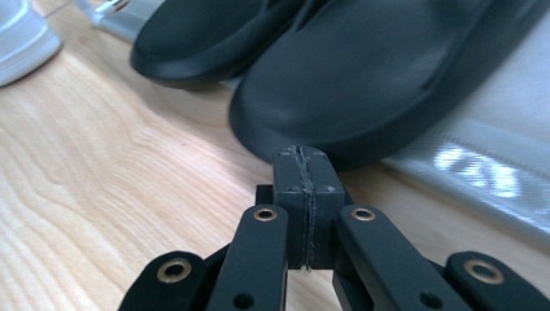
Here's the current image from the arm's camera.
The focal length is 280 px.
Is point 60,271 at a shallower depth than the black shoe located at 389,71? no
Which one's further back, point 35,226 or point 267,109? point 35,226
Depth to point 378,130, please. 10.1 centimetres
